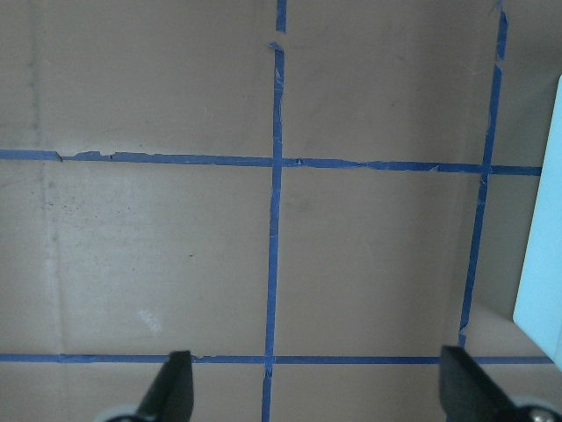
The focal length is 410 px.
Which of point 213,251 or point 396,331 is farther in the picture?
point 396,331

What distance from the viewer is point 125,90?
424 mm

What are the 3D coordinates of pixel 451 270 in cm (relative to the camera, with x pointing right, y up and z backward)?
(19.8, -7.4, -48.5)

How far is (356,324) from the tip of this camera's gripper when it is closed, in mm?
351

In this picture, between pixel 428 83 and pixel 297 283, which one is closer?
pixel 428 83

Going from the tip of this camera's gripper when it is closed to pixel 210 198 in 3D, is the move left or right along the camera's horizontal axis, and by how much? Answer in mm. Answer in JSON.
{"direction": "left", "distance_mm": 95}

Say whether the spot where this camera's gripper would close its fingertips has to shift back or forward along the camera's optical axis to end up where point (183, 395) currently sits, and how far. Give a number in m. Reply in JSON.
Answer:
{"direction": "back", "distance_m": 0.028}

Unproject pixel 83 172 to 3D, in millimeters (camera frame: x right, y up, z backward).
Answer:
(-219, 38, -439)

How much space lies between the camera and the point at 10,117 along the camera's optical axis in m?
0.423

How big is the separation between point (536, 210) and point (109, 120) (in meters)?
0.491

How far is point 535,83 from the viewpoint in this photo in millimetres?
445

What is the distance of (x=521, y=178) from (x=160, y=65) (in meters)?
0.420

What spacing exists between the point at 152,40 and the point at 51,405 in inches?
17.61

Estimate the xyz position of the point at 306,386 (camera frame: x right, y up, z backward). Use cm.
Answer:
(2.6, -22.3, -50.7)

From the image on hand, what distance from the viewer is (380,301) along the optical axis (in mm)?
489

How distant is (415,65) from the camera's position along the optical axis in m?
0.435

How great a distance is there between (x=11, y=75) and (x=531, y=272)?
611 mm

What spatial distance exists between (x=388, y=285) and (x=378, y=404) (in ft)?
0.534

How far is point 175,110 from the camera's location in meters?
0.431

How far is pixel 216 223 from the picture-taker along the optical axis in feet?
1.505

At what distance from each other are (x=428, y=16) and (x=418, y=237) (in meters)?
0.241

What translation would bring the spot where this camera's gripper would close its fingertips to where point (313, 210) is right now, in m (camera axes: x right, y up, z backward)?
(0.021, 0.057, -0.302)

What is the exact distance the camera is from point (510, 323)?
19.86 inches

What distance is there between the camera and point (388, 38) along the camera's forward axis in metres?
0.427
